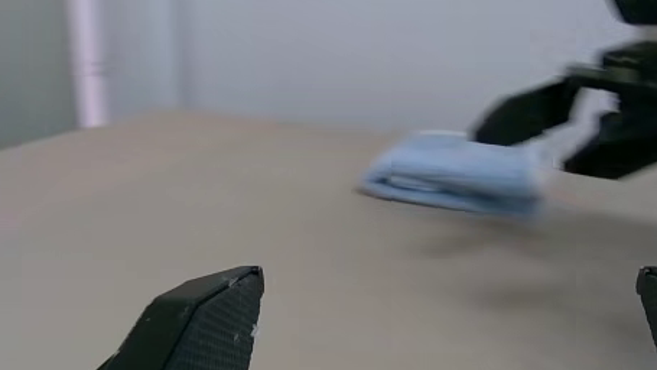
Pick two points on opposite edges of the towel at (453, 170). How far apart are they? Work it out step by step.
Actual size ≈ 13.7 cm
Endpoints: (377, 159), (541, 184)
Apparent size = sqrt((541 - 377)^2 + (184 - 159)^2) = 166 px
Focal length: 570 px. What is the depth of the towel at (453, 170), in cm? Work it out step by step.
Distance = focal length * actual size / apparent size = 570 * 13.7 / 166 = 47.0 cm
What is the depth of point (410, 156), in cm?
47.7
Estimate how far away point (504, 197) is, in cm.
44.5
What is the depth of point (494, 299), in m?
0.321
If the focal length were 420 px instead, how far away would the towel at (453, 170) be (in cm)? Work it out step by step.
Distance = focal length * actual size / apparent size = 420 * 13.7 / 166 = 34.7 cm
